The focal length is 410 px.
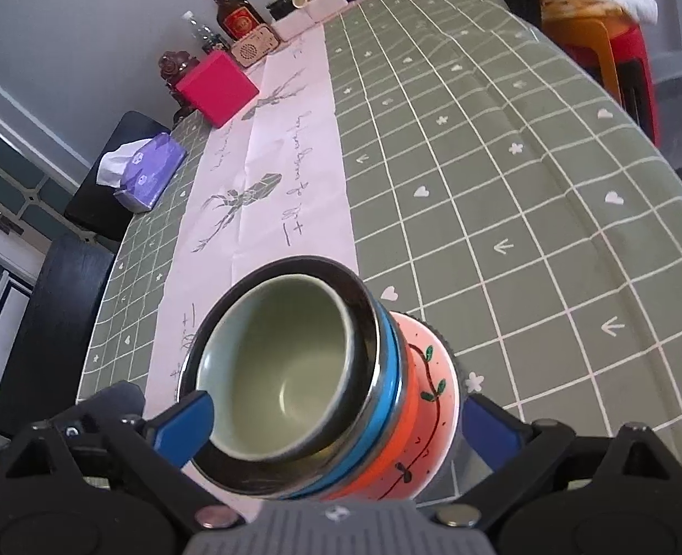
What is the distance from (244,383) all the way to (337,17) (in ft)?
2.98

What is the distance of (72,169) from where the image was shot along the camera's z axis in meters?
1.24

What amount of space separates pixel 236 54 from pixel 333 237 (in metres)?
0.79

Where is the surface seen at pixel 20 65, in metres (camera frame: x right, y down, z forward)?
(-1.027, -0.704, 0.891)

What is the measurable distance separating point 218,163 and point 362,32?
37.2 centimetres

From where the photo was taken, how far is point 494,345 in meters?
0.26

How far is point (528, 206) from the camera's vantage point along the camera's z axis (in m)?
0.30

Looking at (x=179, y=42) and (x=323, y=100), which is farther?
(x=179, y=42)

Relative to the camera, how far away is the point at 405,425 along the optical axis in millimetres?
189

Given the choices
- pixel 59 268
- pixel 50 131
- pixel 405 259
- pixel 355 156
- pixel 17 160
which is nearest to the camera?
pixel 405 259

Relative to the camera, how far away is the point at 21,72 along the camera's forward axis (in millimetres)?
913

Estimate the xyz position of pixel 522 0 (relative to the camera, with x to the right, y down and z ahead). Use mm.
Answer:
(264, -409, 462)

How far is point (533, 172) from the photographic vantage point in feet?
1.04

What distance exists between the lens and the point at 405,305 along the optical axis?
0.32 m

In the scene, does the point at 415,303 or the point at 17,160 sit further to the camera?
the point at 17,160

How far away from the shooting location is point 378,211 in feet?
1.29

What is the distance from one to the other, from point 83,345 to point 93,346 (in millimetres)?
56

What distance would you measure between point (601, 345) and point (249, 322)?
0.708 feet

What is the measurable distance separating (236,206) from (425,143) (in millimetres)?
274

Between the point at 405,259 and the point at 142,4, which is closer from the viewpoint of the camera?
the point at 405,259

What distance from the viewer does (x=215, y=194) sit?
60.7 centimetres

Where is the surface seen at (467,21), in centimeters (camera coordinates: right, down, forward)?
(18.8, -38.5, 51.1)

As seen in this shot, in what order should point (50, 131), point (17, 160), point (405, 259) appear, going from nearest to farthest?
point (405, 259) < point (50, 131) < point (17, 160)
